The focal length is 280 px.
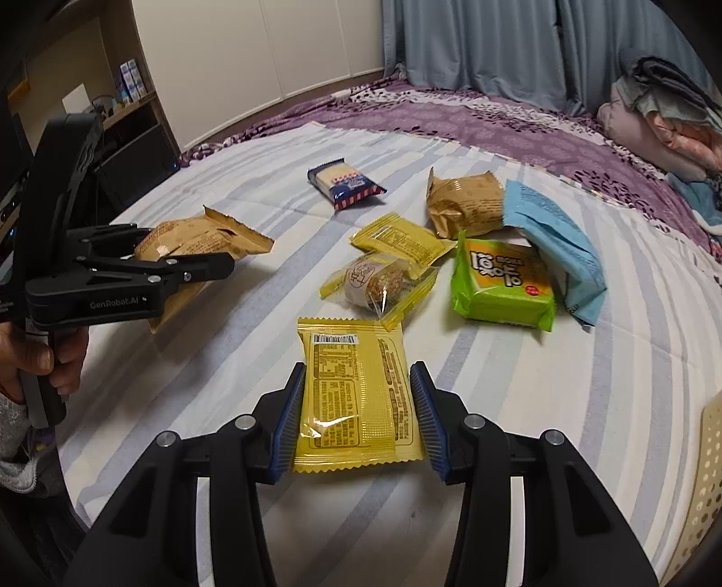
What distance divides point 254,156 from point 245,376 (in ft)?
1.59

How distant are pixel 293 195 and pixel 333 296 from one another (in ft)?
0.58

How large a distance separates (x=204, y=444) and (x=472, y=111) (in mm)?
1108

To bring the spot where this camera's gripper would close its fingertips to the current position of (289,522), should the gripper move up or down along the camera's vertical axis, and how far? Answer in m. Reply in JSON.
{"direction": "down", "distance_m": 0.070}

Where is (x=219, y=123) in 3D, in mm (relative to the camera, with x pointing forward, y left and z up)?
(669, 447, 551)

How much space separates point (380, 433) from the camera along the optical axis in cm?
9.8

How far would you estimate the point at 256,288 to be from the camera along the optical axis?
21.1cm

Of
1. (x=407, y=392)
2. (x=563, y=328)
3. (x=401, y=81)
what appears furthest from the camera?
(x=401, y=81)

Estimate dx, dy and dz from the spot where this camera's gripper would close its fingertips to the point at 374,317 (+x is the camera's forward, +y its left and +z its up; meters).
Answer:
(0.044, -0.008, 0.024)

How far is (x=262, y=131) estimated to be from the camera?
30.63 inches

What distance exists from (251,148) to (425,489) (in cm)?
69.0

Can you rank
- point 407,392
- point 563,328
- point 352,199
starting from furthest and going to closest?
point 352,199 > point 563,328 > point 407,392

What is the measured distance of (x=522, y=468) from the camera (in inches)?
2.41

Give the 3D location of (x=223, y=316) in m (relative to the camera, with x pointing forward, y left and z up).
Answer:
(0.194, 0.105, -0.014)

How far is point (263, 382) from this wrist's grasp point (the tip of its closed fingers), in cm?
6.7

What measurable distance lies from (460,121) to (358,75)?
2.334 ft

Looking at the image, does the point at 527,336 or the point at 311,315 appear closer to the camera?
the point at 527,336

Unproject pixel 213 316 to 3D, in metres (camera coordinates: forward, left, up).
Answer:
(0.195, 0.114, -0.014)

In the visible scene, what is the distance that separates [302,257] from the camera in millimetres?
231

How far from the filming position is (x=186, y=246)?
0.15m

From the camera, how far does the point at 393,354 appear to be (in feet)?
0.41

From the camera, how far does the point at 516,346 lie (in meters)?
0.15

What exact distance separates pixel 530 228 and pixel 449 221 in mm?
85

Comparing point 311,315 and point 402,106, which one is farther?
point 402,106

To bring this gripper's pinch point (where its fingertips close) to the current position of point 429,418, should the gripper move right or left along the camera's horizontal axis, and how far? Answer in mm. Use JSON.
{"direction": "right", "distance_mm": 22}

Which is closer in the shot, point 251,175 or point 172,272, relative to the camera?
point 172,272

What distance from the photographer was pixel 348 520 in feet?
0.32
